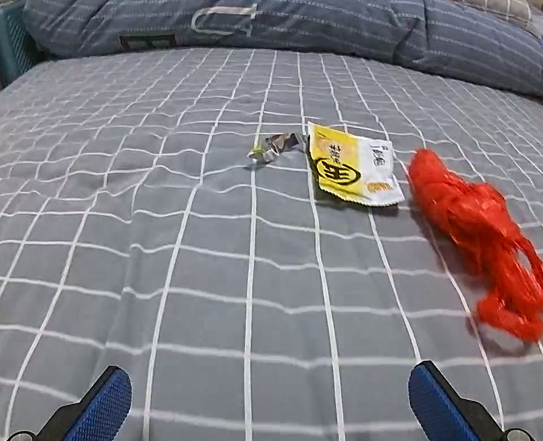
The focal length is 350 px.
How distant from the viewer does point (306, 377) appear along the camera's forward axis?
0.530 feet

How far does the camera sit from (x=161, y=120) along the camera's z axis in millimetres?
409

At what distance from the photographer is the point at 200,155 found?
33.3 centimetres

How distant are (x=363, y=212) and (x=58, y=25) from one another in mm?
963

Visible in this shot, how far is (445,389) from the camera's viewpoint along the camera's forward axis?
0.280ft

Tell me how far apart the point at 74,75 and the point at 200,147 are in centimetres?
56.1

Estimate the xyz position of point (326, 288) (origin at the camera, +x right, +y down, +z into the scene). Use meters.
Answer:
(0.034, 0.042, 0.213)

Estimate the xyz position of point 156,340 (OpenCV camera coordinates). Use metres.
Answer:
(-0.061, 0.062, 0.168)

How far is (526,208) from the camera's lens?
30.0 cm

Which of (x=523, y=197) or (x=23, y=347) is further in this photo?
(x=523, y=197)

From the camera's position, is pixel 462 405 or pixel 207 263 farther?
pixel 207 263

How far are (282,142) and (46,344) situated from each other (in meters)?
0.267

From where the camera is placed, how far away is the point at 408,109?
49.3 centimetres

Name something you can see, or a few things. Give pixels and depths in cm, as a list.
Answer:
- rolled blue quilt (300, 14): 68.1 cm
- grey checked bed sheet (215, 273): 20.9 cm
- crumpled red plastic bag (480, 239): 21.2 cm
- small silver foil wrapper (277, 146): 33.1 cm

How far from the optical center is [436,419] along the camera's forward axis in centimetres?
8.3

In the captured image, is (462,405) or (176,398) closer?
(462,405)

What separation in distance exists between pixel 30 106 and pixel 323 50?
637 millimetres

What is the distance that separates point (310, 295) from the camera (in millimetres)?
207
